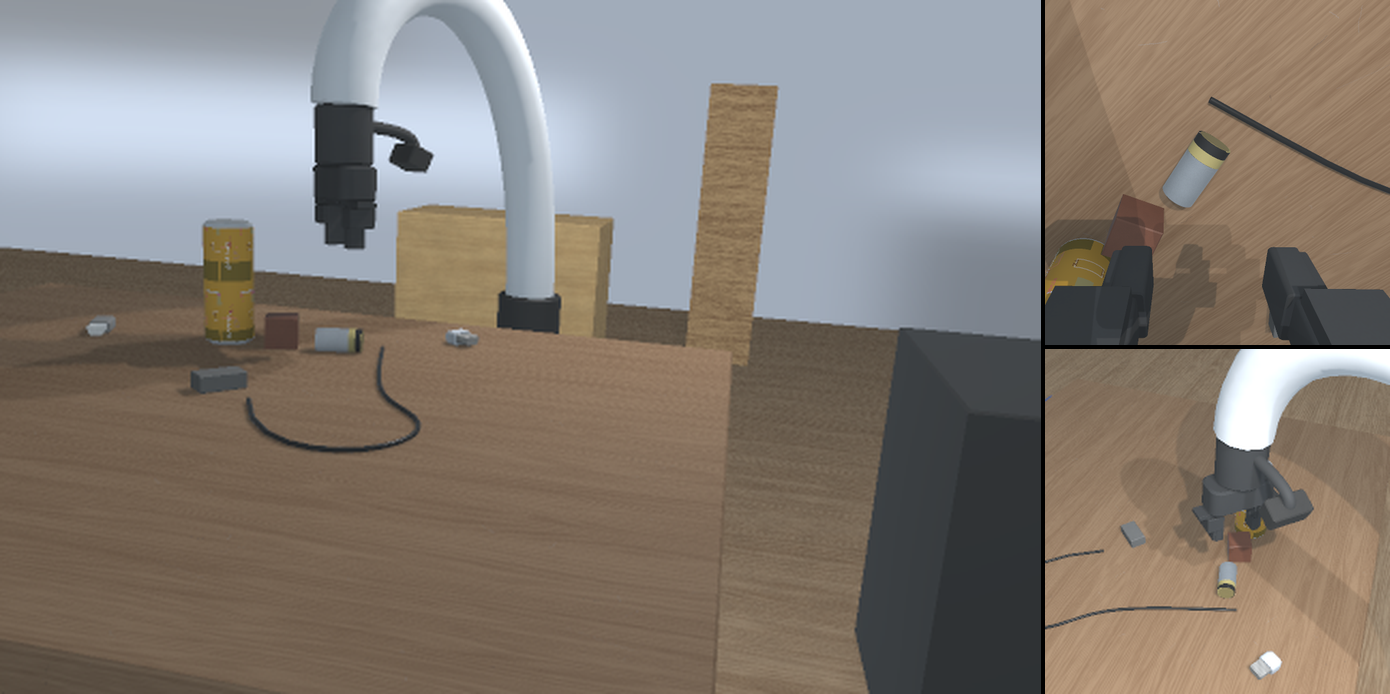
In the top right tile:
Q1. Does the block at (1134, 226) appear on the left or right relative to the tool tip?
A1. Easy: left.

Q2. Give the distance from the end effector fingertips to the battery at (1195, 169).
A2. 0.090m.

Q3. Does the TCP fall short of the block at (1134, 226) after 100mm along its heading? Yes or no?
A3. no

